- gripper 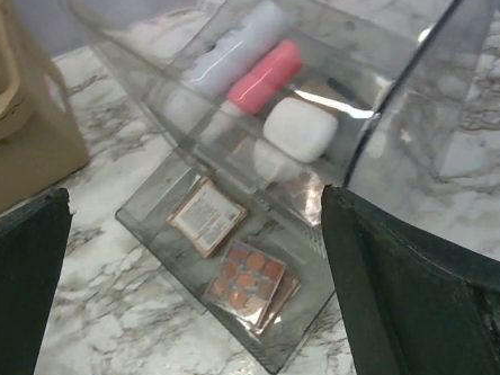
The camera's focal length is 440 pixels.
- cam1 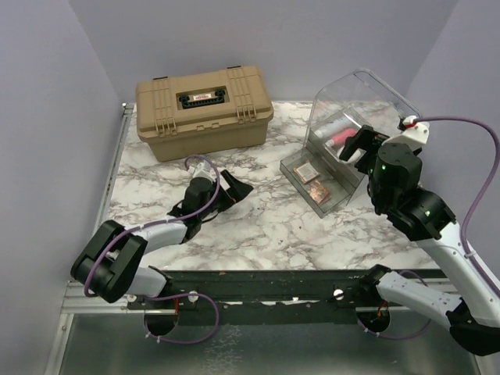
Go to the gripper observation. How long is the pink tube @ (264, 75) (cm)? close to 8.4 cm
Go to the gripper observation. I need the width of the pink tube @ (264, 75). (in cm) Just about 3.3 cm.
